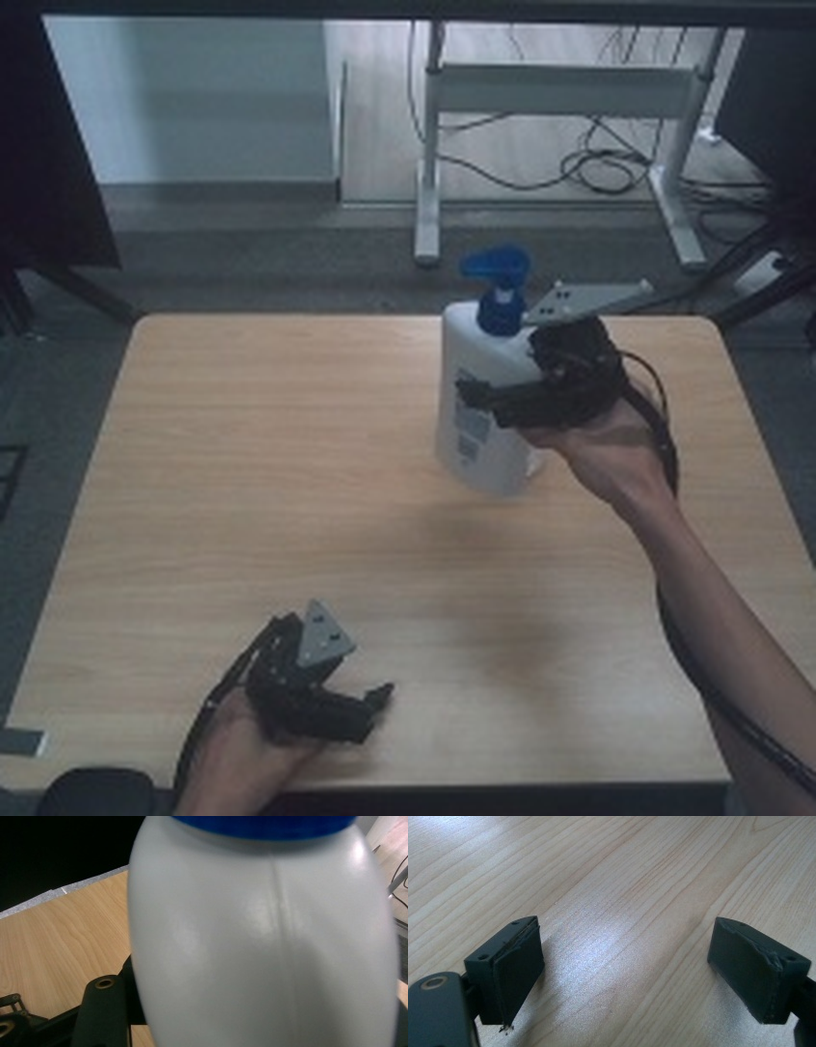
(1) Given the spot at pixel (87, 948) and the spot at pixel (392, 847), return the one farther from the camera.
Options: the spot at pixel (87, 948) | the spot at pixel (392, 847)
Solution: the spot at pixel (392, 847)
(2) Roughly how much farther back than the spot at pixel (38, 969) is the spot at pixel (397, 904)?
Options: 40 inches | 57 inches
Solution: 40 inches
(3) Say the depth of the spot at pixel (86, 914).
Options: 17 inches | 29 inches
Solution: 17 inches
(4) whats closer to the camera the spot at pixel (401, 911) or the spot at pixel (47, 941)
Options: the spot at pixel (401, 911) | the spot at pixel (47, 941)
Solution: the spot at pixel (47, 941)
(5) How far apart are the spot at pixel (401, 911) and the spot at pixel (86, 914) in real space, point to point?
Options: 24 inches | 40 inches | 69 inches
Solution: 69 inches
